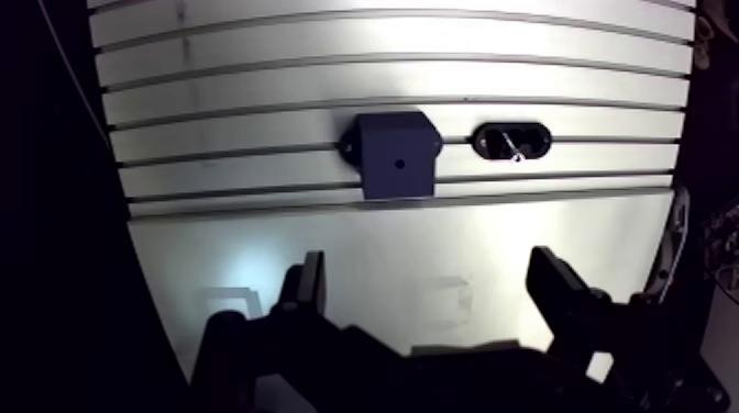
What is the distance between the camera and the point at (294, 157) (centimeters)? 48.6 centimeters
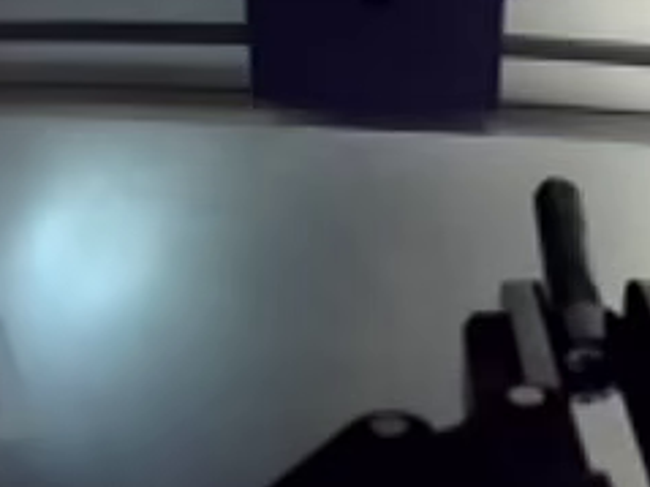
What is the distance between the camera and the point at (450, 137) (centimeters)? 38.1 centimeters
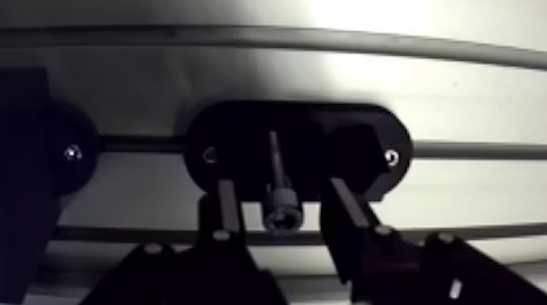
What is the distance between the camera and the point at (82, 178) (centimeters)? 21.1 centimeters
